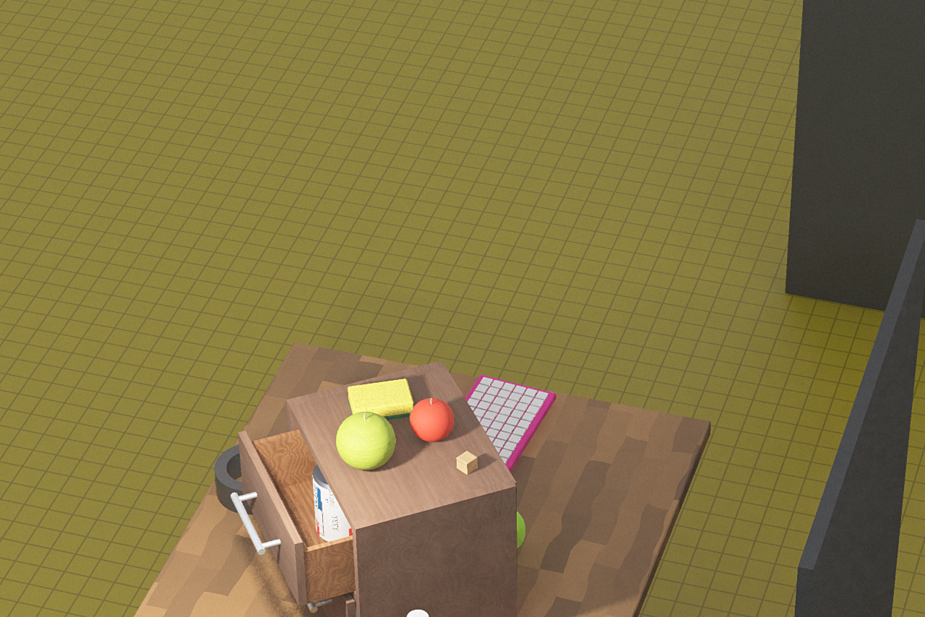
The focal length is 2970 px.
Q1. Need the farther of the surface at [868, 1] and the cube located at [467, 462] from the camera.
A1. The surface at [868, 1]

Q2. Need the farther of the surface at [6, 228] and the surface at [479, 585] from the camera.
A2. The surface at [6, 228]

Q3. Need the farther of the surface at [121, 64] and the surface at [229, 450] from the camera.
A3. The surface at [121, 64]

